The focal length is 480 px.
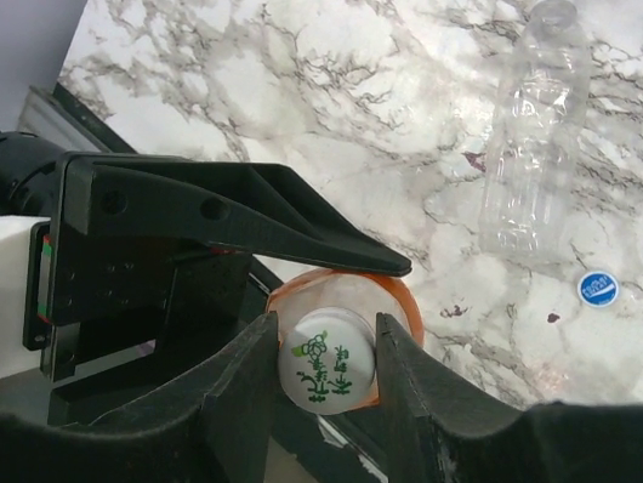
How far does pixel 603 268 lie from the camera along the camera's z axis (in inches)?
14.40

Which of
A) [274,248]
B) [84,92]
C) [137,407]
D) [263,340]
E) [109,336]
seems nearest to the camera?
[137,407]

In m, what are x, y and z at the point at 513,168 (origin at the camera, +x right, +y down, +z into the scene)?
(0.162, -0.062, 0.394)

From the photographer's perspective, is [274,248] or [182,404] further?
[274,248]

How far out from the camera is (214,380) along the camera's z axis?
9.2cm

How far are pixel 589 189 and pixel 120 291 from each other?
1.144 feet

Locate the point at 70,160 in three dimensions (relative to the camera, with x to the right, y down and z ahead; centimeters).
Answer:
(-7.6, -2.4, 14.9)

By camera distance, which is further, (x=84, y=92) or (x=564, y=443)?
(x=84, y=92)

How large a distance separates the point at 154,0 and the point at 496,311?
0.511 metres

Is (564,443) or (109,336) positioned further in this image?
(109,336)

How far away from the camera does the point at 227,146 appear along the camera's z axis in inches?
20.88

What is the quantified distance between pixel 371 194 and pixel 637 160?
0.220m

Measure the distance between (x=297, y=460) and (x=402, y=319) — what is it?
38.7 cm

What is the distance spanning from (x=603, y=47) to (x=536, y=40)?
50 millimetres

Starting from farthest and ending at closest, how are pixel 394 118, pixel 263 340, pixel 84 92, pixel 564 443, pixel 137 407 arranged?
pixel 84 92 > pixel 394 118 > pixel 263 340 > pixel 137 407 > pixel 564 443

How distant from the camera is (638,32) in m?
0.349

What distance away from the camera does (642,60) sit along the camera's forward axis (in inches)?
13.74

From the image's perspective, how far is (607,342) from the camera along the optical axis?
0.366m

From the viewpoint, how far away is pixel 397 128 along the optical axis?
0.440 metres

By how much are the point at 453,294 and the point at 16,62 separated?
0.628m

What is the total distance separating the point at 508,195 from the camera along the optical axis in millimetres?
397

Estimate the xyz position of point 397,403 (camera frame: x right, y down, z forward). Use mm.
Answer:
(14, 30, 87)

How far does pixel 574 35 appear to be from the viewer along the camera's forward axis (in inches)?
14.56
